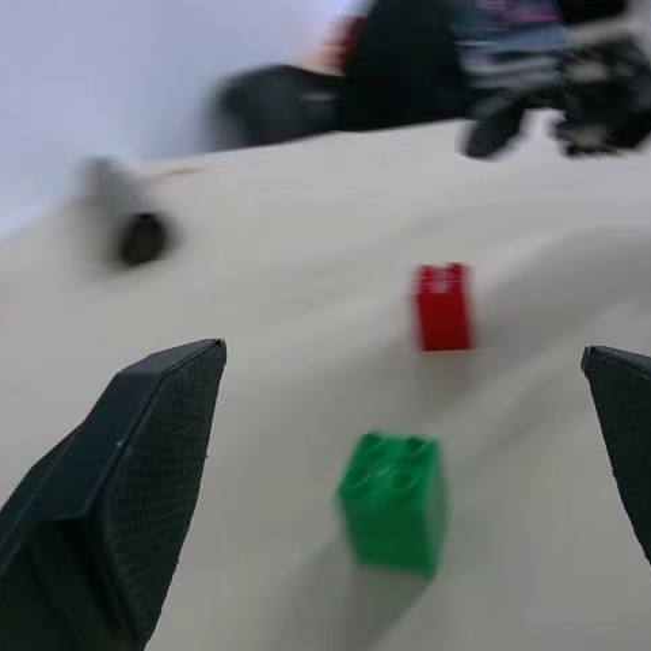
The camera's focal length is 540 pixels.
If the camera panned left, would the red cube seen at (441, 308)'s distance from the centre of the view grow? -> yes
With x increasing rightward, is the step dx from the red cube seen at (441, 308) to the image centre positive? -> no
